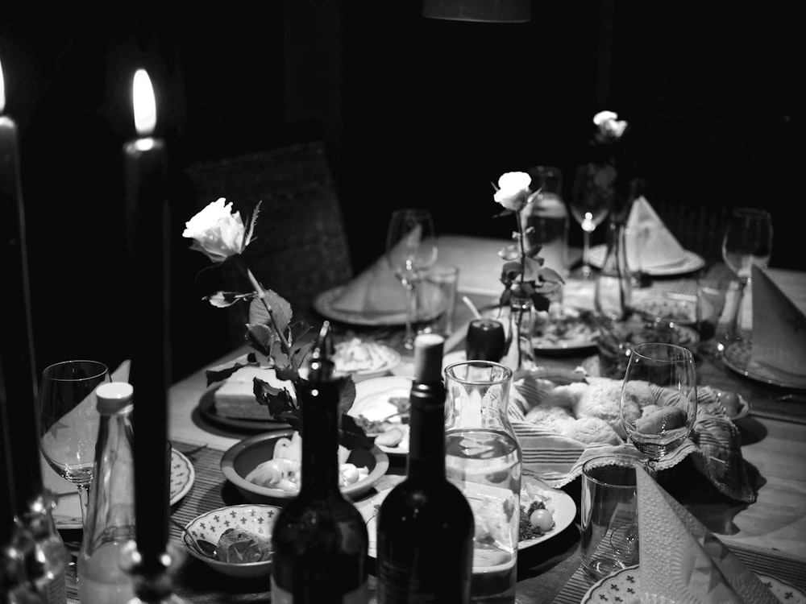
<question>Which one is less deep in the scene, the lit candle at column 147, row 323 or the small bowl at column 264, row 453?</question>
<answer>The nearer one is the lit candle.</answer>
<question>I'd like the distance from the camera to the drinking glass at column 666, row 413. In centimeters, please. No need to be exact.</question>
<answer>About 133 cm.</answer>
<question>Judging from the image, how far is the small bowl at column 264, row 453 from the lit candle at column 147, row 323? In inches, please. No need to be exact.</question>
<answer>23 in or so.</answer>
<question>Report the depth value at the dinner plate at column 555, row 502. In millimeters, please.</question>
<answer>About 1400 mm.</answer>
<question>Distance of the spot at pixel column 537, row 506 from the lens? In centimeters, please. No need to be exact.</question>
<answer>137 cm from the camera.</answer>
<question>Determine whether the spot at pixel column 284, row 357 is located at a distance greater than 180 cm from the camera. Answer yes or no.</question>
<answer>No</answer>
